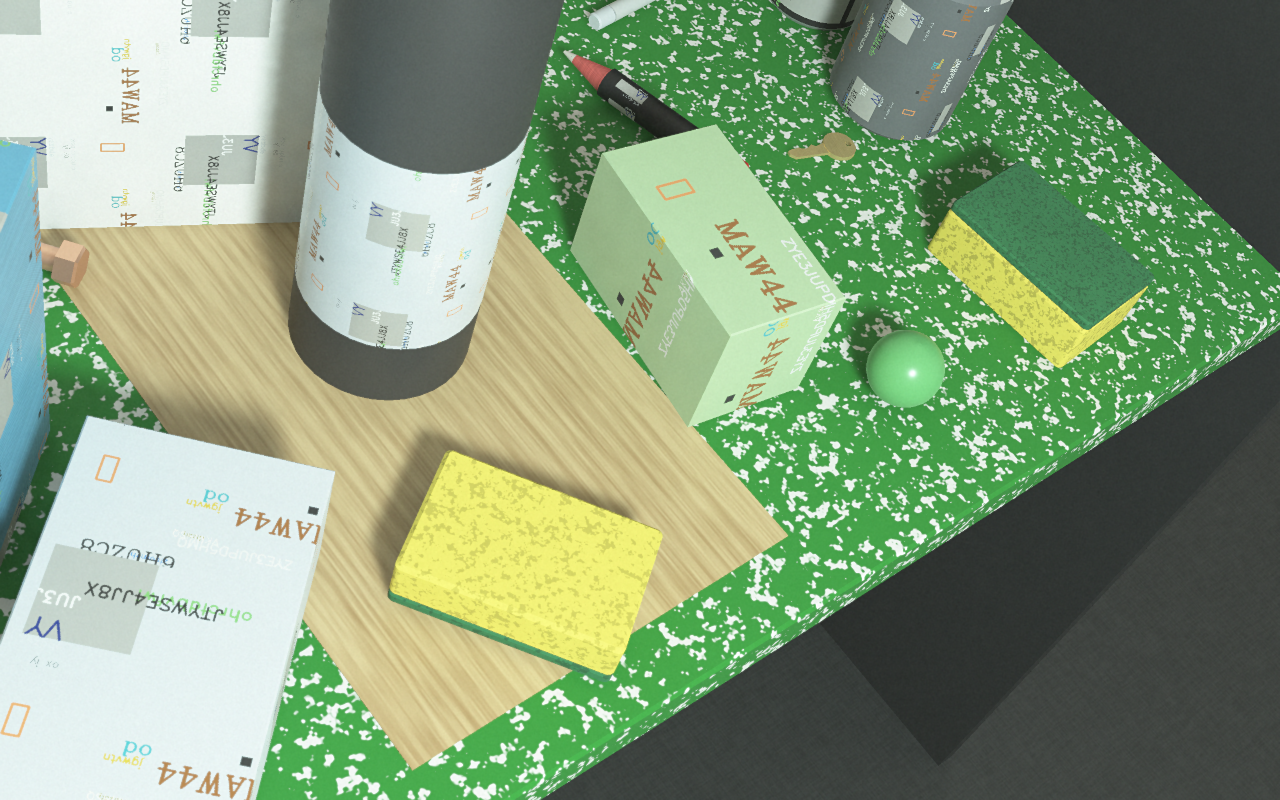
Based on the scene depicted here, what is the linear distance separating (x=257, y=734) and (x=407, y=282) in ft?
0.685

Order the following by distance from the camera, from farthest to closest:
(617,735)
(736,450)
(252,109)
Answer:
(736,450), (252,109), (617,735)

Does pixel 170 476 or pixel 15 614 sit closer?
pixel 15 614

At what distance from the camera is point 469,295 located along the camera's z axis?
2.455ft

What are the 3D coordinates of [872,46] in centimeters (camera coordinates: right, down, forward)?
(13.2, -20.0, 94.4)

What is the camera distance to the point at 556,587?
0.713 m

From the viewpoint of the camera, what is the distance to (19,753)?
57.9 centimetres

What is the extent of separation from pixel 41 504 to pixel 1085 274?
1.778 ft

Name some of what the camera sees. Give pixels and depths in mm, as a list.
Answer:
- sponge (1039, 262): 895 mm
- box (703, 273): 781 mm

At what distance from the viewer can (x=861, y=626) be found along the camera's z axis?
5.557ft

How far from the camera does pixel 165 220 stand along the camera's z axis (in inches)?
31.85

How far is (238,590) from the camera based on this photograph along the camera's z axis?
2.088 feet

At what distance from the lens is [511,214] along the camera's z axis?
0.875m

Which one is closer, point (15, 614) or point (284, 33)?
point (15, 614)

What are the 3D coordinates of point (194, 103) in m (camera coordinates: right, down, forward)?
(-0.201, -0.134, 0.752)

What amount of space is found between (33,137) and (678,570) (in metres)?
0.350

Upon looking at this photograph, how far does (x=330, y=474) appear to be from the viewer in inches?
26.66

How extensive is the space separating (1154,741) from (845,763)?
358 mm
